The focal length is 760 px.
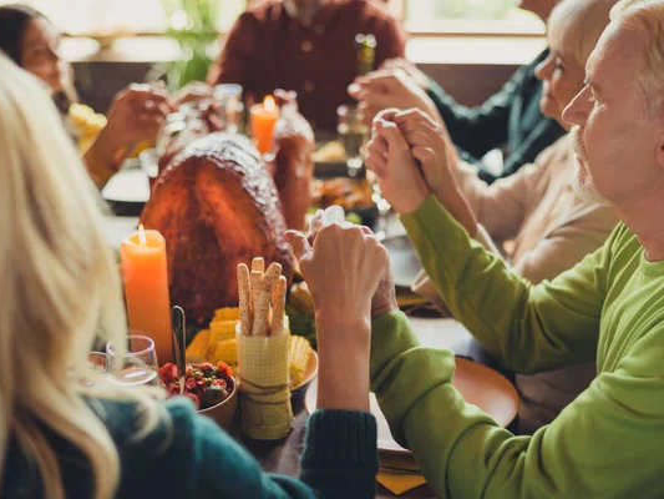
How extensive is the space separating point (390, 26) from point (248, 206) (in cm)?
252

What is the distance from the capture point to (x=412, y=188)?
1.53 m

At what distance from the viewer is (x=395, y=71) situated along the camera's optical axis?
6.72ft

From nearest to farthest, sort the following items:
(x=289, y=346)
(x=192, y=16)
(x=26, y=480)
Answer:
(x=26, y=480) → (x=289, y=346) → (x=192, y=16)

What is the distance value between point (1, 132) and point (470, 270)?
41.1 inches

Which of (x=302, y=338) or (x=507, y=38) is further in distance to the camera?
(x=507, y=38)

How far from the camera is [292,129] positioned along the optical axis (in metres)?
1.71

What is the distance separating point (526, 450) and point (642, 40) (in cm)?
58

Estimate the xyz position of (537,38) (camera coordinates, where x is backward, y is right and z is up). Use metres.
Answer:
(-4.55, 1.24, 1.27)

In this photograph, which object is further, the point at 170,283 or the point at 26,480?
the point at 170,283

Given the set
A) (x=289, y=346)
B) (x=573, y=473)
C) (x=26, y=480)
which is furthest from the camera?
(x=289, y=346)

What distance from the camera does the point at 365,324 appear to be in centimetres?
99

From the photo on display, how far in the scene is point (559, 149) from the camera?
198cm

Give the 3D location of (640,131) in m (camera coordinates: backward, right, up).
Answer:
(-1.03, 0.42, 0.16)

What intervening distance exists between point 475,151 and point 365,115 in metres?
1.27

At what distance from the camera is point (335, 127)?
3.73 meters

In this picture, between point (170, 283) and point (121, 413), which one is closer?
point (121, 413)

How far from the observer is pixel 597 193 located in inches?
44.9

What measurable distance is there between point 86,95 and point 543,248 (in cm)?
362

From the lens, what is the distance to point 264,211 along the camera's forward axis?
54.4 inches

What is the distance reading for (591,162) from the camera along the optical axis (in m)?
1.12

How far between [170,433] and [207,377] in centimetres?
46

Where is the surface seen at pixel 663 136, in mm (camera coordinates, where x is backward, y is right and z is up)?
(-1016, 447, 152)
